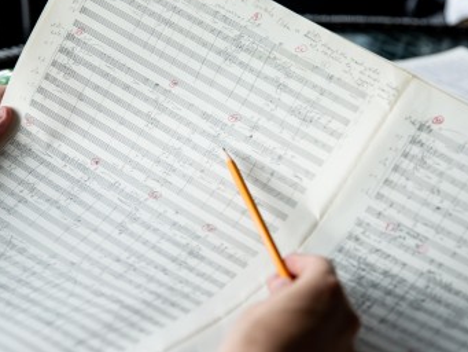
Before I do anything, I need to know how wide the orange pencil at <257, 217> is.
About 8 millimetres.

Camera distance of the orange pencil at <257, 217>?
Estimated at 1079 millimetres.

